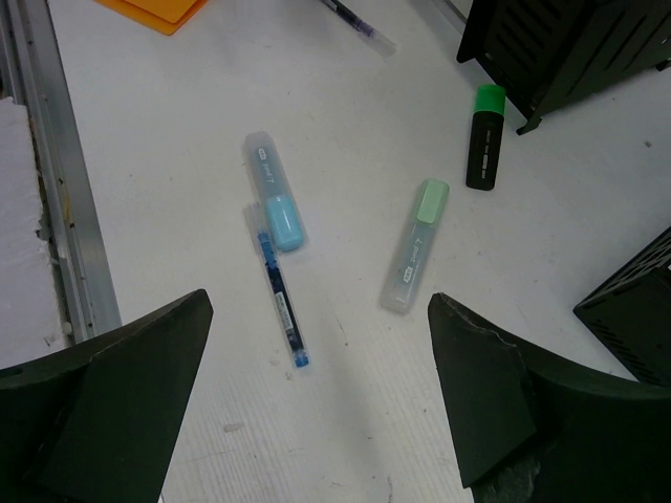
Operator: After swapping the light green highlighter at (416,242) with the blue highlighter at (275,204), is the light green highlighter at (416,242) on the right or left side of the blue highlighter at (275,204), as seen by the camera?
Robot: Left.
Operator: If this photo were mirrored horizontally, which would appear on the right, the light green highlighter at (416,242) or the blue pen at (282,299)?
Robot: The blue pen.
